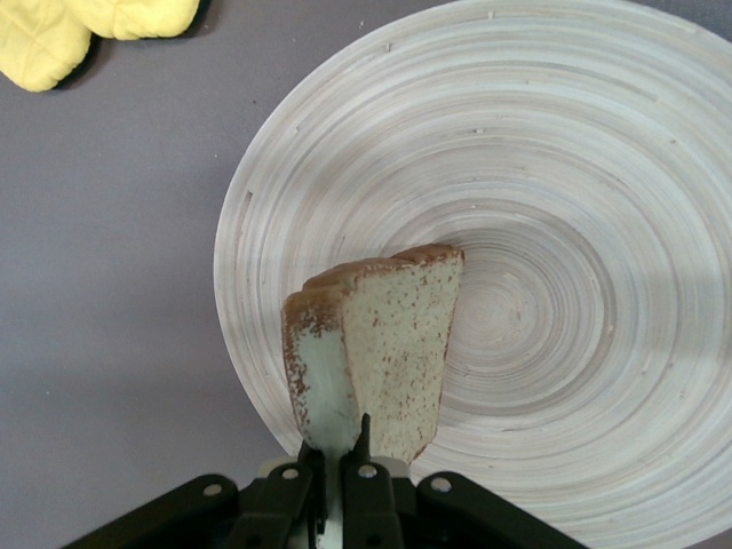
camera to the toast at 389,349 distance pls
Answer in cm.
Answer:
From the viewpoint of this photo, the toast at 389,349 is 15.8 cm away.
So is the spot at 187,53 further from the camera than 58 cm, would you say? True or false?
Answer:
false
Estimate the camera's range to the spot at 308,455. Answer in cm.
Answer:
The spot at 308,455 sits 13.0 cm from the camera.
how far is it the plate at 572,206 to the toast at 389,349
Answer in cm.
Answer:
Between the plate at 572,206 and the toast at 389,349, the distance is 11.8 cm.
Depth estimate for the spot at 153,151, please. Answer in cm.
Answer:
The distance from the camera to the spot at 153,151 comes out to 29.6 cm.
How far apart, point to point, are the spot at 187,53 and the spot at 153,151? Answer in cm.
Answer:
Going straight from the spot at 187,53 to the spot at 153,151 covers 6.9 cm.
